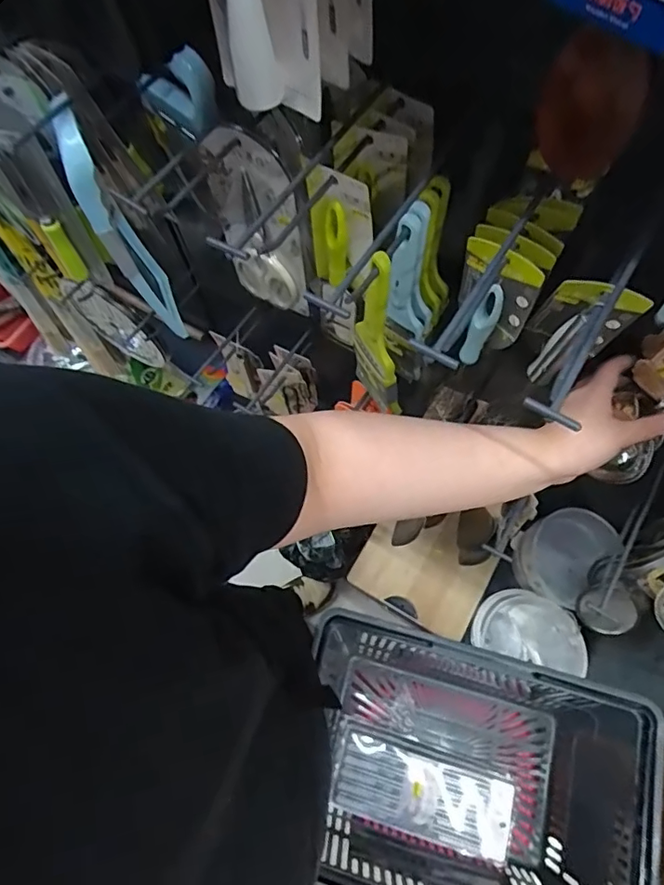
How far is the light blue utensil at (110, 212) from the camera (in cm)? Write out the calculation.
Opposite edges: (51, 104), (184, 339)
Actual span ≈ 31.8 cm
Span in pixels = sqrt((184 - 51)^2 + (339 - 104)^2) = 270 px
Focal length ≈ 530 px
Depth = focal length * actual span / span in pixels = 530 * 31.8 / 270 = 62.4 cm
